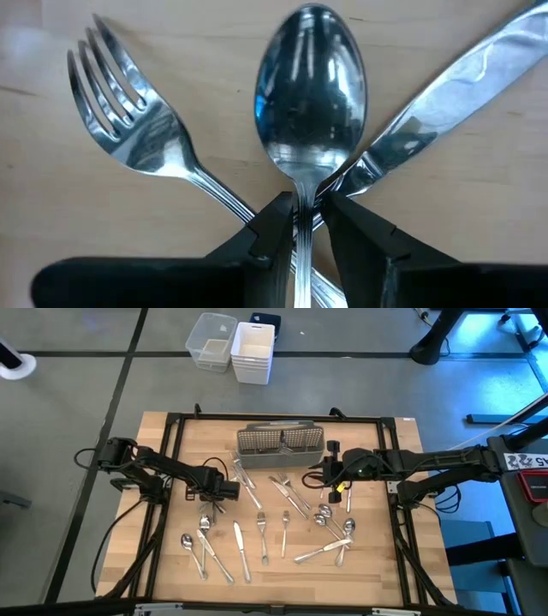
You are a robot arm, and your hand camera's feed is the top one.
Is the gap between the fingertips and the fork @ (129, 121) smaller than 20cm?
Yep

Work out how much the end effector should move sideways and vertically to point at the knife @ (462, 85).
4.6cm to the right; 4.7cm up

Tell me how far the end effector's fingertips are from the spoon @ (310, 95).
4.5cm

